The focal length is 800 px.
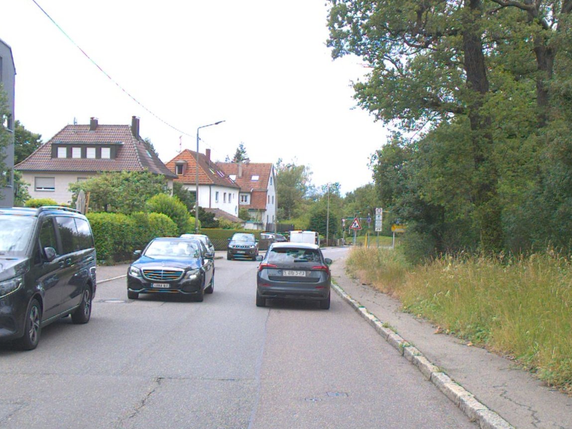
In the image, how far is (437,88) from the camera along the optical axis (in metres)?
29.8

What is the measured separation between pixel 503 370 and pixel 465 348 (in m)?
2.03

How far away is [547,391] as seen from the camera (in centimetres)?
824

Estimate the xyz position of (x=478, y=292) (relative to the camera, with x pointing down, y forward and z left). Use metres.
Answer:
(1.21, 13.01, -3.14)

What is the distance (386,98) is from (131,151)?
46.9 meters

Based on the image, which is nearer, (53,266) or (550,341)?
(550,341)

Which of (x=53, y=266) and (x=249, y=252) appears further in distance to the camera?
(x=249, y=252)

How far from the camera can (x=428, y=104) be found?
28329 millimetres

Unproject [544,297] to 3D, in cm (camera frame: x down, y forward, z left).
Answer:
(100, 1001, -325)

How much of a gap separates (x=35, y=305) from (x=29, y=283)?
349mm

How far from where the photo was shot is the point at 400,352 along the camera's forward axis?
11.6 metres

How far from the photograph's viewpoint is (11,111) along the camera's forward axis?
39.1m

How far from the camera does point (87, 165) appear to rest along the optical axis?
73.8 m

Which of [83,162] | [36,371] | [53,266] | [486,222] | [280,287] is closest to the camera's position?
[36,371]

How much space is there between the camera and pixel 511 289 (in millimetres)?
11913

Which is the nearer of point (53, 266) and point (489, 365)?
point (489, 365)

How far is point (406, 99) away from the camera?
28049 millimetres

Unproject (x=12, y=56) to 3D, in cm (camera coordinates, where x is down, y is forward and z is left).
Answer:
(-819, 4434, 1486)

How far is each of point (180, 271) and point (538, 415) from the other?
42.1ft

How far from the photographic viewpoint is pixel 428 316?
16078 millimetres

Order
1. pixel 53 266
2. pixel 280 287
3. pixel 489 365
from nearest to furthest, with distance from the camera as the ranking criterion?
pixel 489 365, pixel 53 266, pixel 280 287

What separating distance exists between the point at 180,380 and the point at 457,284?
24.8 ft

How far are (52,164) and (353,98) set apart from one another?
49.8 m
